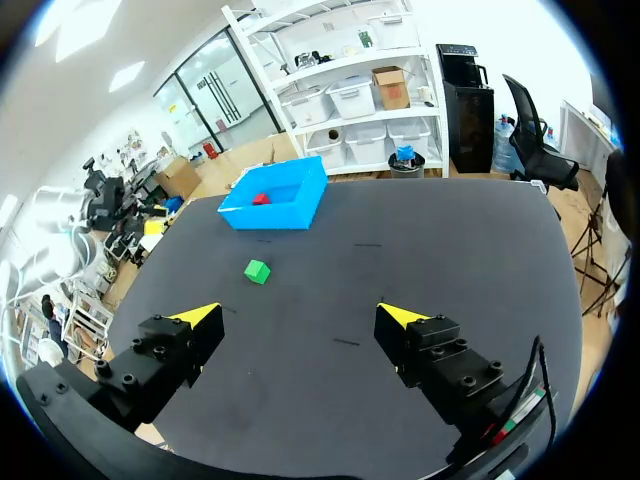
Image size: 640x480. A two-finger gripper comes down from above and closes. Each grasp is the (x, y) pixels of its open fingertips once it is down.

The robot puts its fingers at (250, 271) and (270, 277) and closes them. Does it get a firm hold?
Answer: Yes

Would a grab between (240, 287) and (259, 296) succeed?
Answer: No

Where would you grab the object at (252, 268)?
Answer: [[249, 287], [266, 261]]

